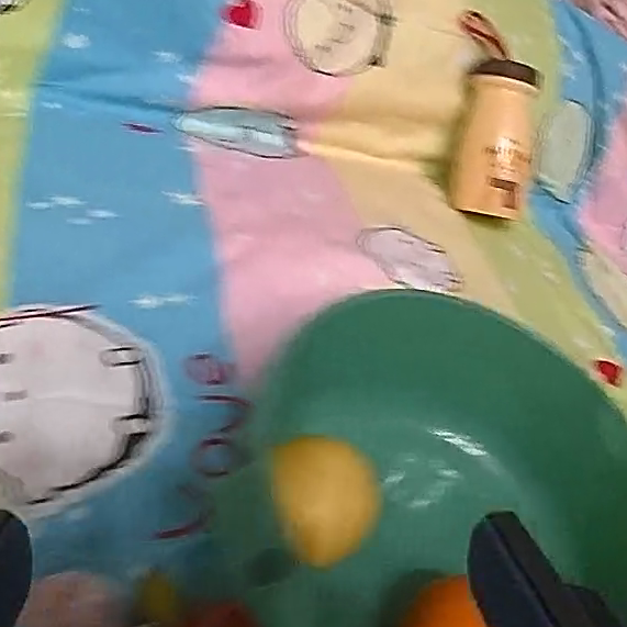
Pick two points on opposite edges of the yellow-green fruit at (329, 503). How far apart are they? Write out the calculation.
Physical span: about 4.9 cm
Endpoints: (307, 436), (347, 556)
Span in pixels = sqrt((347 - 307)^2 + (556 - 436)^2) = 126 px
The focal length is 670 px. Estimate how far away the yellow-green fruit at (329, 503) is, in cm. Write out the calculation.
Distance from the camera = focal length * physical span / span in pixels = 670 * 4.9 / 126 = 26.1 cm
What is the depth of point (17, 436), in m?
0.267
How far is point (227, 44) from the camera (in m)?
0.481
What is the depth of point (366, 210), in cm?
49.8
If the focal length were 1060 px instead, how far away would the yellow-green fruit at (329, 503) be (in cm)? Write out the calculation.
Distance from the camera = focal length * physical span / span in pixels = 1060 * 4.9 / 126 = 41.2 cm
